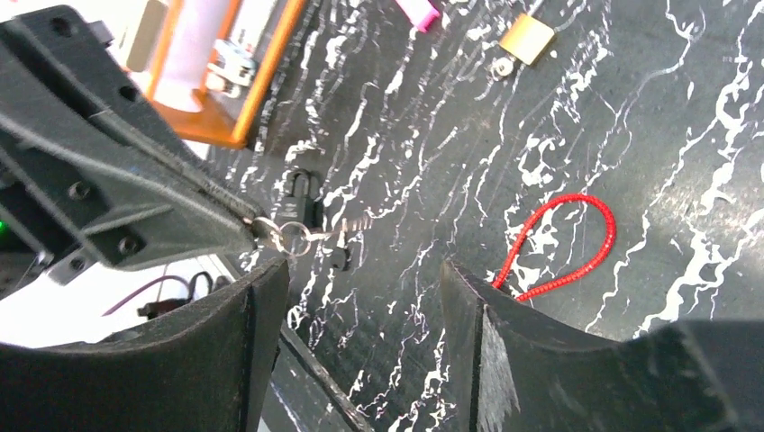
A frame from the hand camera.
Is the brass padlock left or right of the gripper, and by how much, in mm? Positive means right. +133
What's the fingertip-to-target distance if the target is the small silver key, in mm? 324
In the direction the fingers point, how far is the brass padlock ahead of the jaws, in mm? 242
